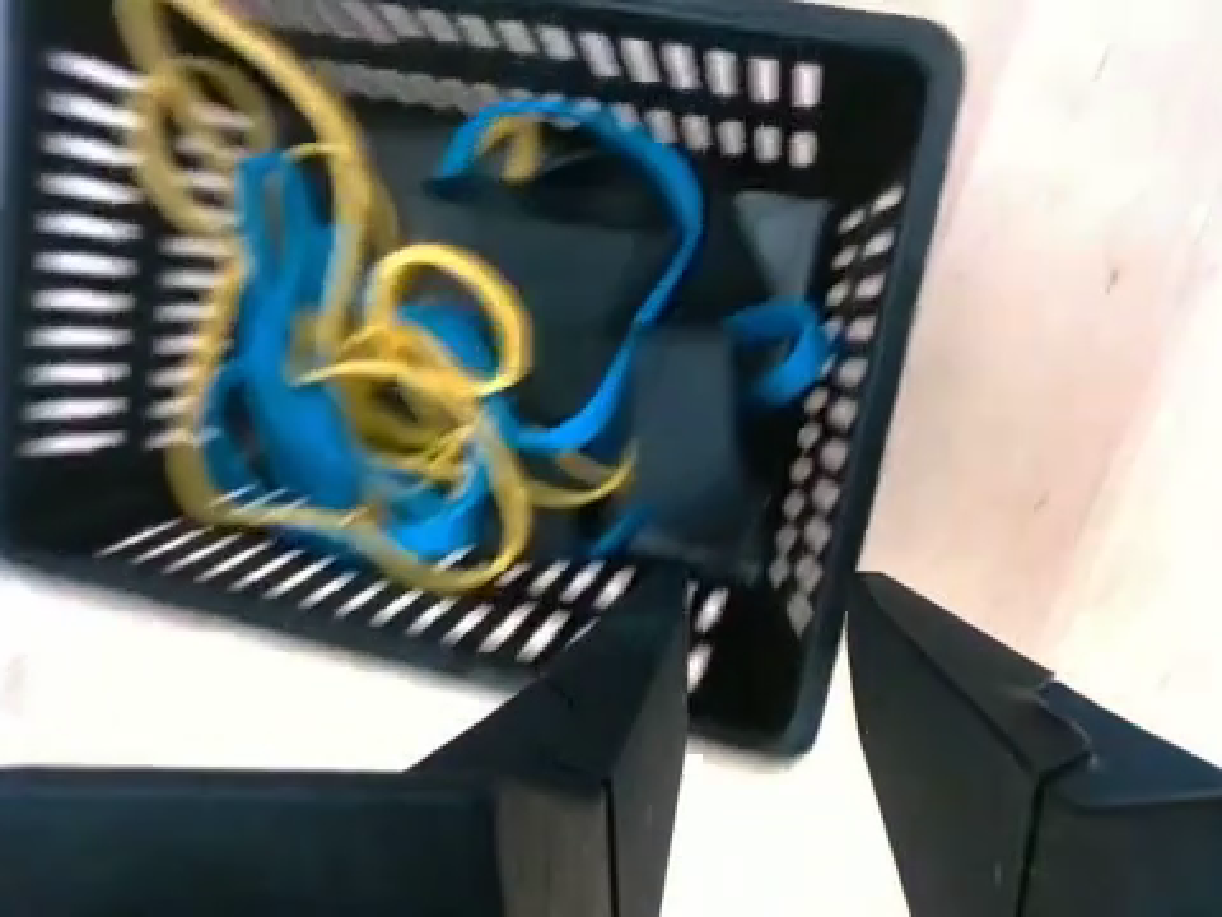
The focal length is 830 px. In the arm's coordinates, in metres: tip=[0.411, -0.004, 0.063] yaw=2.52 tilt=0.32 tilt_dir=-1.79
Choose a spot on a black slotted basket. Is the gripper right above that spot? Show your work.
Black slotted basket: at (803, 92)
Spot straight below the gripper: (774, 560)
Offset right in the image: about 0.005 m
Offset up in the image: about 0.075 m
Image right, in the arm's axes = (cos(yaw), sin(yaw)) = (cos(2.52), sin(2.52)) = (-0.813, 0.582)
Image up, in the arm's axes = (-sin(yaw), cos(yaw)) = (-0.582, -0.813)
Move = offset right * image right + offset up * image up = 0.005 * (-0.813, 0.582) + 0.075 * (-0.582, -0.813) = (-0.048, -0.058) m
New position = tip + move = (0.411, -0.004) + (-0.048, -0.058) = (0.363, -0.062) m
Length of the move = sqrt((-0.048)^2 + (-0.058)^2) = 0.075 m
Lined up (within 0.02 m)? 0.075 >= 0.02, so no
